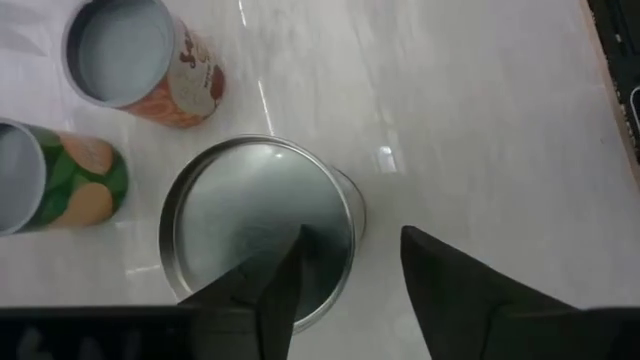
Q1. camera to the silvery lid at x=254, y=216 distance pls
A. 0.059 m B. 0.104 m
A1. B

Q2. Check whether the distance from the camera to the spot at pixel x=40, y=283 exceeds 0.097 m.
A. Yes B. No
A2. A

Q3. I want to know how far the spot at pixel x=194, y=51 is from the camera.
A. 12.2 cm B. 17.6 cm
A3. B

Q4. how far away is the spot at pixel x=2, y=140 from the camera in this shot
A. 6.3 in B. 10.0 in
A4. A

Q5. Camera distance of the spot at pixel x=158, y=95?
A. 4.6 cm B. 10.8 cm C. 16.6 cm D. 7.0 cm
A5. C

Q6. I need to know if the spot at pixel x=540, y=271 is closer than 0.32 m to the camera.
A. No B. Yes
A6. B

